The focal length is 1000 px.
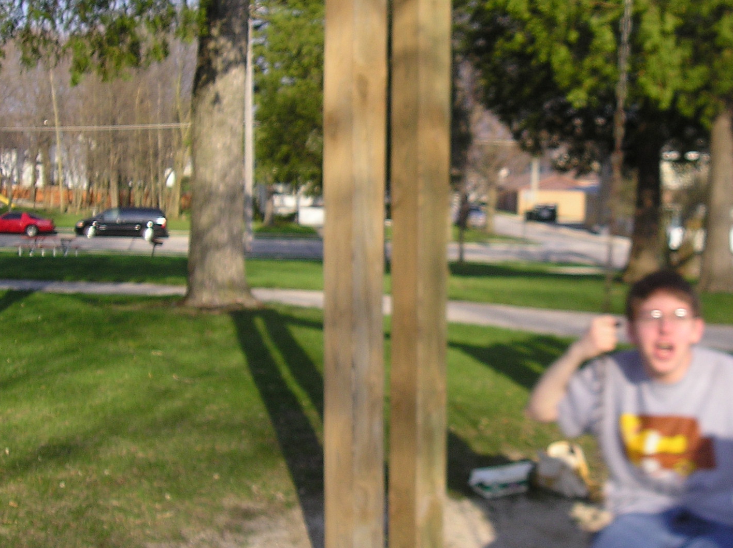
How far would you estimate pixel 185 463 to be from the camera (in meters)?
6.08

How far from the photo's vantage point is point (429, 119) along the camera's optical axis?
4.38m

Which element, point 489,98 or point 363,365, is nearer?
point 363,365

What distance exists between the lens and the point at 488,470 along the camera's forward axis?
20.0 feet

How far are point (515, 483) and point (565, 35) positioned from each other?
11978 mm

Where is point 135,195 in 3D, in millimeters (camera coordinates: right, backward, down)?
(-8533, -38125, -2912)

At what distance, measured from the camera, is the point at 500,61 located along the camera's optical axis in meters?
22.5

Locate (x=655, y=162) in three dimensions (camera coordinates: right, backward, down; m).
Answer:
(7.02, -23.91, -2.73)

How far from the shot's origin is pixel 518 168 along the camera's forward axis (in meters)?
64.7

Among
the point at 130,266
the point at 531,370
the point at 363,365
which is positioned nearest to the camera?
the point at 363,365

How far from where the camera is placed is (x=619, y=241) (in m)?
59.2

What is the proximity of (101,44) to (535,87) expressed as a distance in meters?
14.1

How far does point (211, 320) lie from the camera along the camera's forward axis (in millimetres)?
11223

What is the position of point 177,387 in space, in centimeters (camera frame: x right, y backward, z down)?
(-147, -799, 89)

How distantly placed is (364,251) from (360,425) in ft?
2.41

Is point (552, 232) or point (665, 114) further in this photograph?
point (552, 232)

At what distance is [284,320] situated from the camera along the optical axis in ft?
38.7

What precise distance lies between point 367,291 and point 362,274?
79 mm

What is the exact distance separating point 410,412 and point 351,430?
348 mm

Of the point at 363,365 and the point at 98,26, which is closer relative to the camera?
the point at 363,365

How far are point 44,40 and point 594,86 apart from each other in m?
10.5

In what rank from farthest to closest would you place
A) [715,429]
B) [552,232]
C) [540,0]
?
[552,232]
[540,0]
[715,429]

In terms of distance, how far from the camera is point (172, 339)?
997 centimetres
